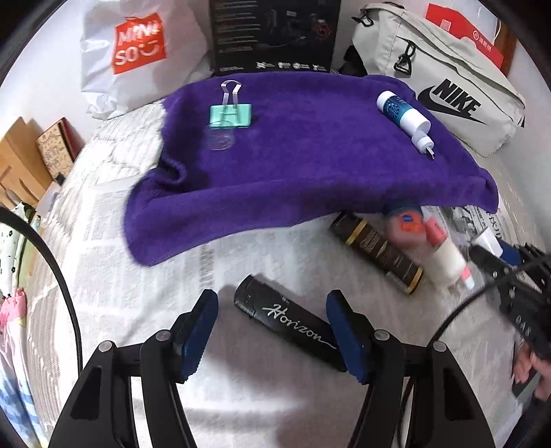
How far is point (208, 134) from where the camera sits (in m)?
0.19

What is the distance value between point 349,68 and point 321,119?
24.8 cm

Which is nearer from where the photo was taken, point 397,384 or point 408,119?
point 397,384

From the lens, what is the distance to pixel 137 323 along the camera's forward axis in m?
0.11

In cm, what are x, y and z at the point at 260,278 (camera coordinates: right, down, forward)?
(-0.8, 2.5, 13.3)

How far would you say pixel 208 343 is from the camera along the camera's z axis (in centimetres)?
11.1

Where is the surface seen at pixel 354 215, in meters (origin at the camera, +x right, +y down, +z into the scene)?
(0.059, -0.017, 0.143)

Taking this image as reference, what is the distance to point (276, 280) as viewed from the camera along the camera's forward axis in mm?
132

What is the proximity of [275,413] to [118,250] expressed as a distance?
161 mm

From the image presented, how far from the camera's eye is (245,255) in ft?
0.46

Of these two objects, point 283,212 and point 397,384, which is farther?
point 283,212

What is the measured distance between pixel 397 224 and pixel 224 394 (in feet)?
0.52

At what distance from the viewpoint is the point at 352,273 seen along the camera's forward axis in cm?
13.4

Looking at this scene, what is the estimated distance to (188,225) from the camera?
0.415 feet

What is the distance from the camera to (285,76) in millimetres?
215

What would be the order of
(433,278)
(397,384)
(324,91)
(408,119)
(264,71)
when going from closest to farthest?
(397,384), (433,278), (408,119), (324,91), (264,71)

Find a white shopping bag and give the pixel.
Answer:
(138, 52)

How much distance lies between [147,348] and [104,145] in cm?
30.6
